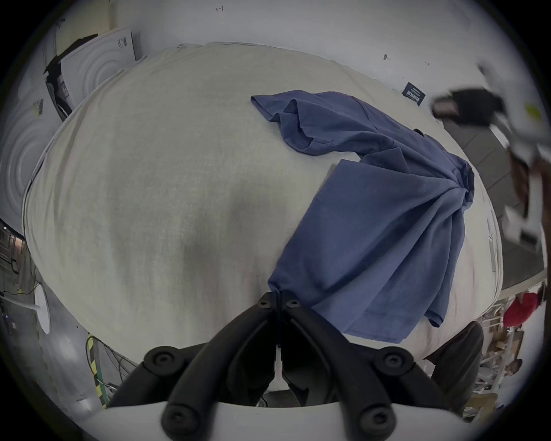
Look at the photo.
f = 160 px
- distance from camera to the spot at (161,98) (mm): 179
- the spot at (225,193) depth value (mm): 134
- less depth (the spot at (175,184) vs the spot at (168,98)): spot at (175,184)
